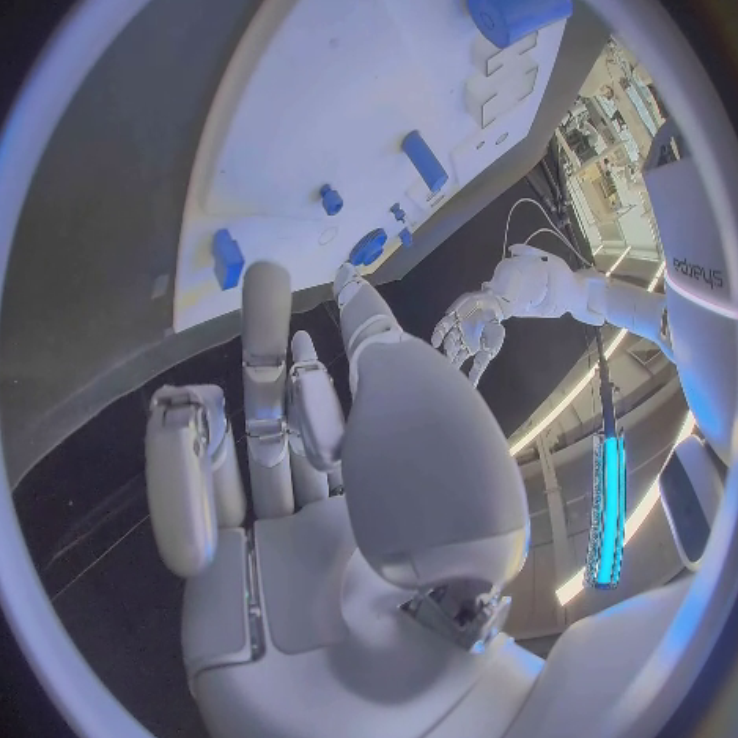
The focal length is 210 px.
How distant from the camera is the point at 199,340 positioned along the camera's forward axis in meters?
0.195

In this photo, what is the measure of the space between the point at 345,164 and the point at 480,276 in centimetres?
79.7

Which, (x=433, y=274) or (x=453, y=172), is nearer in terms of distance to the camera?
(x=453, y=172)

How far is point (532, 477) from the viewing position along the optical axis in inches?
92.03

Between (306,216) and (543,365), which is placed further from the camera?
(543,365)

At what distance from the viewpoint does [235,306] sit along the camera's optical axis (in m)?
0.189

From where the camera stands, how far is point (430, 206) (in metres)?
0.289

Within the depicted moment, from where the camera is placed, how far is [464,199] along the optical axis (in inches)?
15.35

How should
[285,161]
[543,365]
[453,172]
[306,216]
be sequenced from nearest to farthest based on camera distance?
1. [285,161]
2. [306,216]
3. [453,172]
4. [543,365]

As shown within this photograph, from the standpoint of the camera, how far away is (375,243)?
274 millimetres

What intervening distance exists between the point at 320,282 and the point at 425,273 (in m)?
0.617

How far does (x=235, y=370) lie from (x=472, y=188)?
0.832 m

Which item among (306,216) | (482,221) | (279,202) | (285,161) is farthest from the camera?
(482,221)

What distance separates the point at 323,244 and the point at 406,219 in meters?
0.165

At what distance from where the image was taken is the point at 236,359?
0.692 metres

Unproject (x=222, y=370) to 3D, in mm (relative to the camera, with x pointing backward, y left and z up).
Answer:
(-645, 516, -5)

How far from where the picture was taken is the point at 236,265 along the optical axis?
10.4 centimetres

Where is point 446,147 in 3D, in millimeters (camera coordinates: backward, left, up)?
(-168, -82, 187)

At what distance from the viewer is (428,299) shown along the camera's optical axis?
0.845 meters

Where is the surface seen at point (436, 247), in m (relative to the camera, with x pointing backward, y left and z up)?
(-0.750, -0.263, 0.376)

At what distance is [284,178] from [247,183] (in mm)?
21

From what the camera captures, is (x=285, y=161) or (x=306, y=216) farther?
(x=306, y=216)
